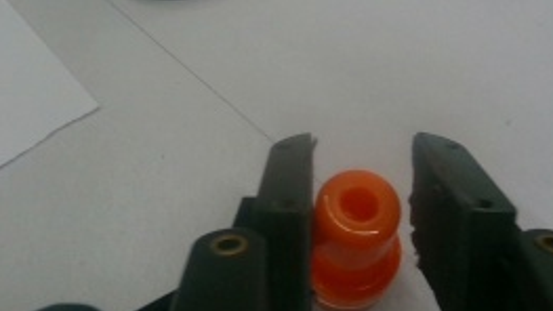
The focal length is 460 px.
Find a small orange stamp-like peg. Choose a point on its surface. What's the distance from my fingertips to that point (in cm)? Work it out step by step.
Where the fingertips would meet: pixel (359, 173), depth: about 11.2 cm
Small orange stamp-like peg: pixel (356, 253), depth: about 8.5 cm
Ahead = object depth - fingertip depth = 8.5 - 11.2 = -2.7 cm
Right of the fingertips: about -0.3 cm
Down from the fingertips: about 1.3 cm
Straight-line distance = sqrt(ahead^2 + right^2 + down^2) = sqrt((-2.7)^2 + (-0.3)^2 + 1.3^2) = 3.0 cm
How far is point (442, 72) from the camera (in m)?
0.17
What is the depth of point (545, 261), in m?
0.06
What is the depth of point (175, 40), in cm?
17.2
